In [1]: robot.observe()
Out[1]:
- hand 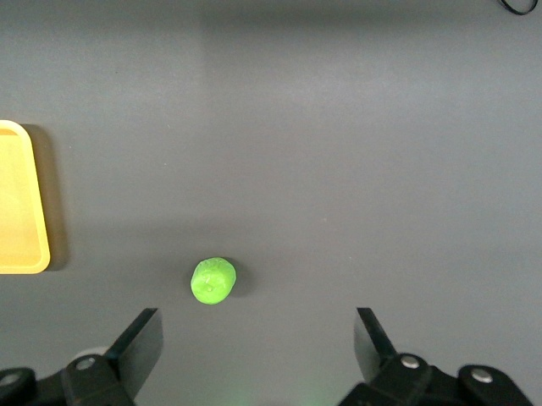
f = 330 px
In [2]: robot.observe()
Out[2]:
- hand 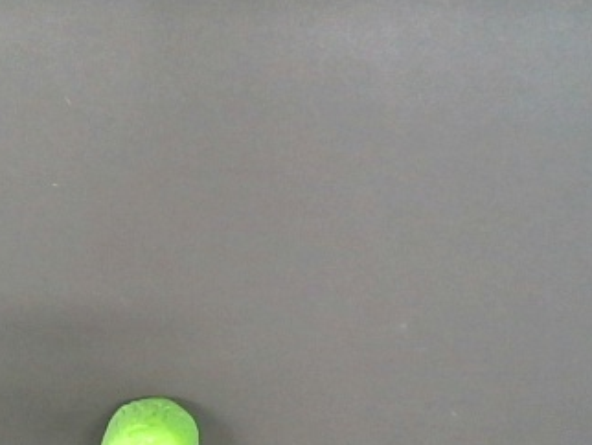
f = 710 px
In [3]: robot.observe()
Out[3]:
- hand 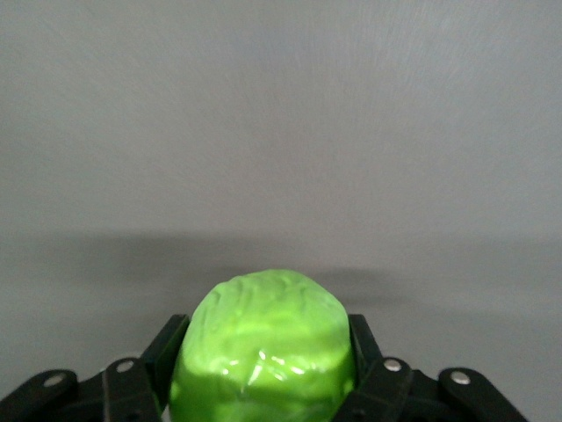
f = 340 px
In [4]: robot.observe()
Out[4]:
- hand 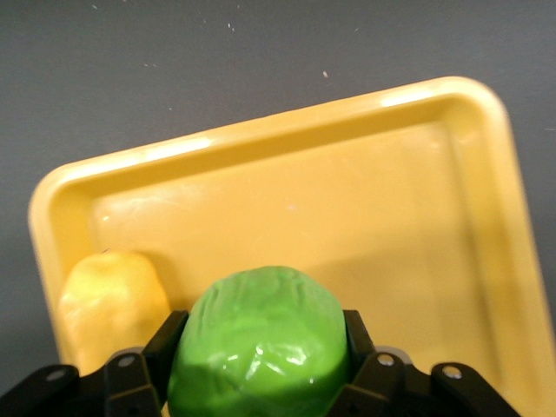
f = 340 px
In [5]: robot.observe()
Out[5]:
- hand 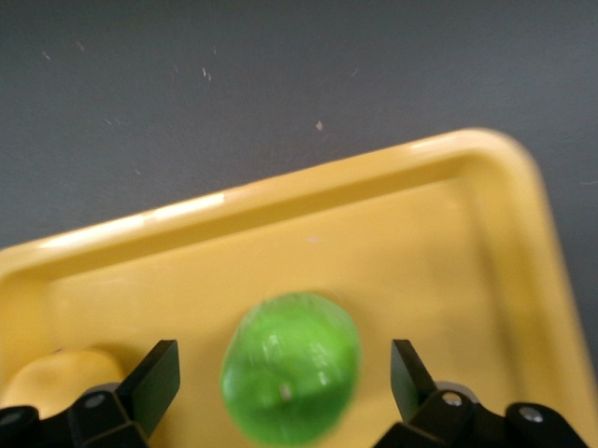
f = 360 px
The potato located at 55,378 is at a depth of 19.1 cm.
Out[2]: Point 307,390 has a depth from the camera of 57.0 cm.
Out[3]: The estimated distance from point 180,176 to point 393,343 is 16.9 cm.
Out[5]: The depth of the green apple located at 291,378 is 17.5 cm.
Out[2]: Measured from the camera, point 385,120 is 54.5 cm away.
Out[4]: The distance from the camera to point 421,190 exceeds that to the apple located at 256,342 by 13.1 cm.
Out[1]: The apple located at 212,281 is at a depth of 53.8 cm.
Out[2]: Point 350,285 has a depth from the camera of 56.0 cm.
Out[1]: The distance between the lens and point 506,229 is 58.1 cm.
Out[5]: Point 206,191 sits 23.9 cm from the camera.
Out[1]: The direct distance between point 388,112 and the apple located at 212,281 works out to 40.0 cm.
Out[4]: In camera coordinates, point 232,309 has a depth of 13.0 cm.
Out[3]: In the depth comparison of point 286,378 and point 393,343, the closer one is point 286,378.
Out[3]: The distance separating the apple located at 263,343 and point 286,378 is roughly 1.4 cm.
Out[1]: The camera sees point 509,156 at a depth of 55.3 cm.
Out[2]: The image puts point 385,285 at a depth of 56.2 cm.
